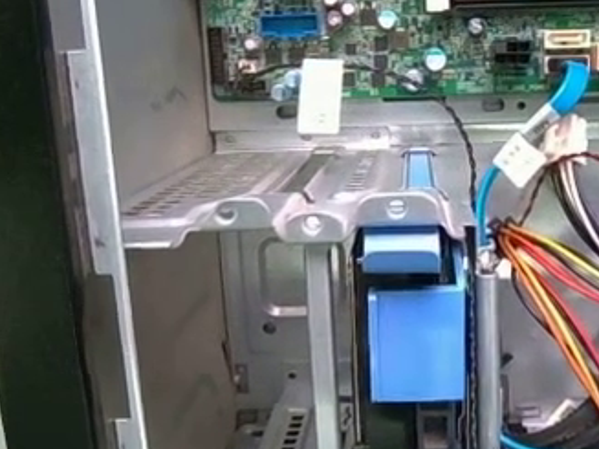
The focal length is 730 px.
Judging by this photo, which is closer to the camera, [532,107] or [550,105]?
[550,105]

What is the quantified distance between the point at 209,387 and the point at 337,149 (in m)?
0.107

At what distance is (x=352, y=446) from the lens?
0.174m

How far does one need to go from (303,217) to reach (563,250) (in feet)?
0.400

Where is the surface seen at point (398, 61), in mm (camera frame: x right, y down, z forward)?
(39, -64, 281)

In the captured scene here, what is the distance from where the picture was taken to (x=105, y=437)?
16.1 cm

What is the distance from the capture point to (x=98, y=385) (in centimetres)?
15.9

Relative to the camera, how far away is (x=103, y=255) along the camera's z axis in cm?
15.4

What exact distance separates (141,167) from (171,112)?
1.37 inches

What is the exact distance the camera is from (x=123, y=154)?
224 millimetres

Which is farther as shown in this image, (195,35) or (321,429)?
(195,35)

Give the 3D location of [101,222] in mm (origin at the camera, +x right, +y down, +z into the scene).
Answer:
(-39, 0, 153)

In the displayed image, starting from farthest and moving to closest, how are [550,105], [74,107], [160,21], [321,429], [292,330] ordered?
[292,330] > [160,21] > [550,105] > [321,429] > [74,107]

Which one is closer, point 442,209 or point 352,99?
point 442,209

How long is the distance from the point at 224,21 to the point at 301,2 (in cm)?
3.1

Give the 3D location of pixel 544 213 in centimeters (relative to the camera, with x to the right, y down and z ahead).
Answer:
(10.3, -0.5, 29.4)

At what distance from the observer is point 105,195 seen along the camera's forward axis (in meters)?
0.152

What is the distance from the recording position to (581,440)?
0.804 feet

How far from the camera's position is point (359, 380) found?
16.8cm

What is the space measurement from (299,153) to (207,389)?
0.098 m

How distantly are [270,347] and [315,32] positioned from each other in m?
0.142

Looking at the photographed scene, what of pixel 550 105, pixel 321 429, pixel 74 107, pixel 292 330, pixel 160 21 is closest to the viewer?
pixel 74 107

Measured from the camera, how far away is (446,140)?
29.3 cm
